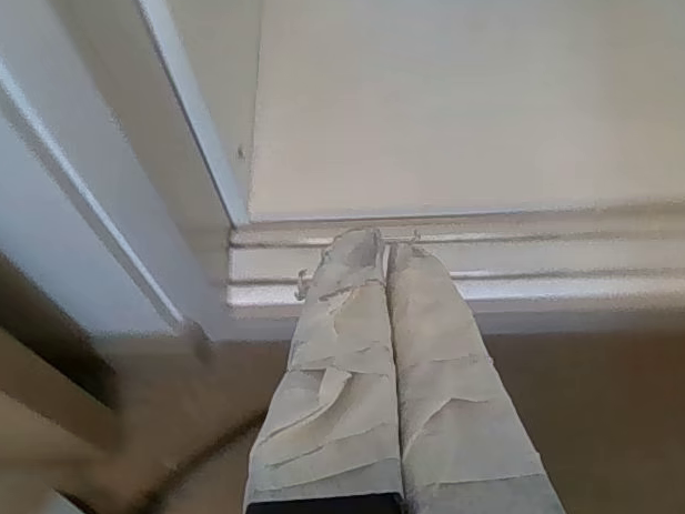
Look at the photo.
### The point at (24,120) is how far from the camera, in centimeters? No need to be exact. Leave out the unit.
42

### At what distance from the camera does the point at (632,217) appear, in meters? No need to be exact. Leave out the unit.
0.73

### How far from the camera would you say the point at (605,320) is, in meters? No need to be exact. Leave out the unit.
0.74

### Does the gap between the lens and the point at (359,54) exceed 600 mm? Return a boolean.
True

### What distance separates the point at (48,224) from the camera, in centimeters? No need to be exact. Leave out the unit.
51

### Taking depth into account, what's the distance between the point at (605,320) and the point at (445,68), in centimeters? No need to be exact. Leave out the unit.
33

